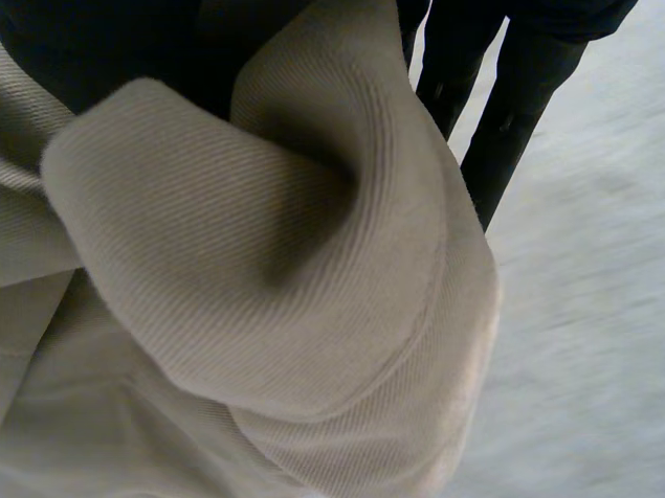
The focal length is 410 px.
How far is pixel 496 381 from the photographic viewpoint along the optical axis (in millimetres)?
496

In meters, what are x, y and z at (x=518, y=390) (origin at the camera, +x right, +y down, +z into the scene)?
(0.220, 0.168, 0.488)

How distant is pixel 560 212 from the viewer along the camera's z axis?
0.532 metres

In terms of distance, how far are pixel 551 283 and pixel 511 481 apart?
23.6 cm

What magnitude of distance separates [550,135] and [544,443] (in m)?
0.392

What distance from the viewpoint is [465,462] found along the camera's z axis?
479 mm

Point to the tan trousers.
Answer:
(260, 270)

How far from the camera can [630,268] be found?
1.636 ft

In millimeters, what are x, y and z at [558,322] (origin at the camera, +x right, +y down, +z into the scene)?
(273, 89, 499)

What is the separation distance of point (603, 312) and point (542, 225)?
125 millimetres

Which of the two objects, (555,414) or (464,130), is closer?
(555,414)

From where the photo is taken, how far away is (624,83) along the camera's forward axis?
1.835 feet

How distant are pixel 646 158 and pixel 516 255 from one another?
0.209 meters

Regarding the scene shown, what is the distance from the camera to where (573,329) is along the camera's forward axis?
0.494 meters

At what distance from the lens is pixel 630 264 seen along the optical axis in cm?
50.0

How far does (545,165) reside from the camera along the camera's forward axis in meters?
0.552
